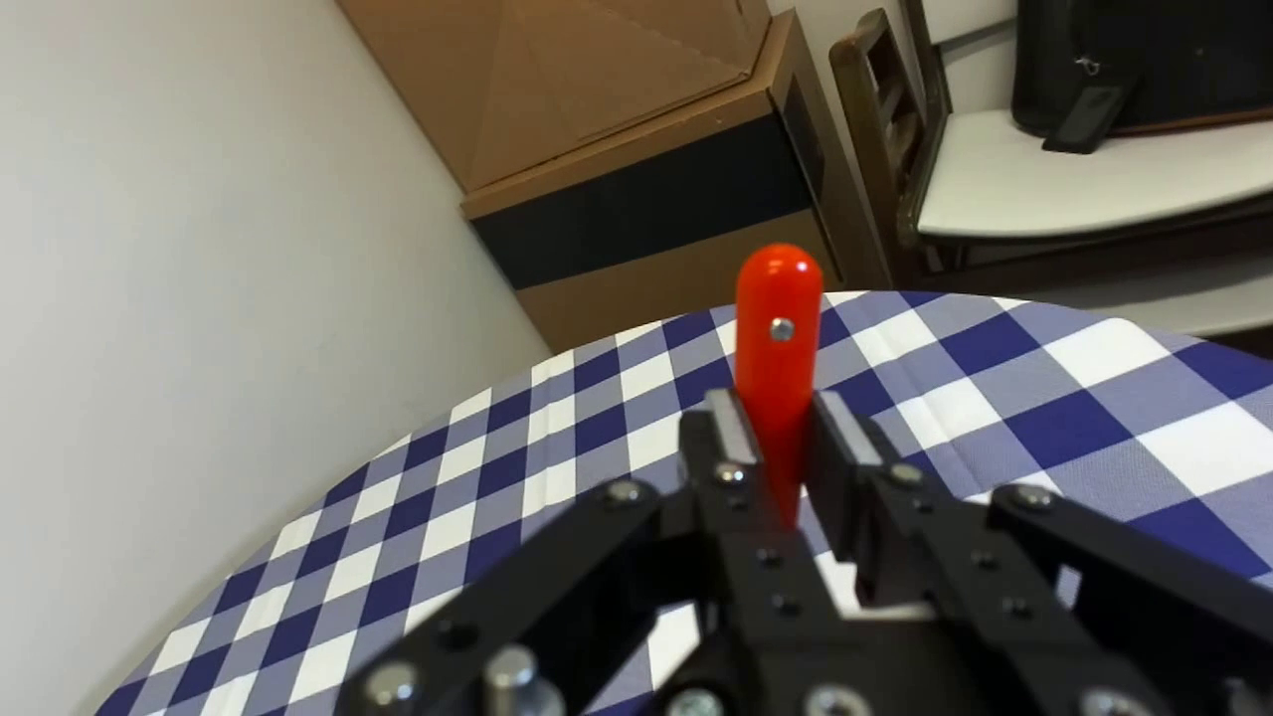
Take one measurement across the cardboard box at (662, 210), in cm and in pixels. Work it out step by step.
True size ≈ 62.4 cm
Opposite edges: (501, 268), (840, 148)
Apparent size = √((840 − 501)² + (268 − 148)²) = 360 px
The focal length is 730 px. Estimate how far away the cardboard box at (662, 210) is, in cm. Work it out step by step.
Depth = focal length × true size ÷ apparent size = 730 × 62.4 ÷ 360 = 126.5 cm
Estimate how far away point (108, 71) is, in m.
0.777
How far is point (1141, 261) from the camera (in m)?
0.839
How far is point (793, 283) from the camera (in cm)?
15.1
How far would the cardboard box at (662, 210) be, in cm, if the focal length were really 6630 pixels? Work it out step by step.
Depth = focal length × true size ÷ apparent size = 6630 × 62.4 ÷ 360 = 1149.2 cm
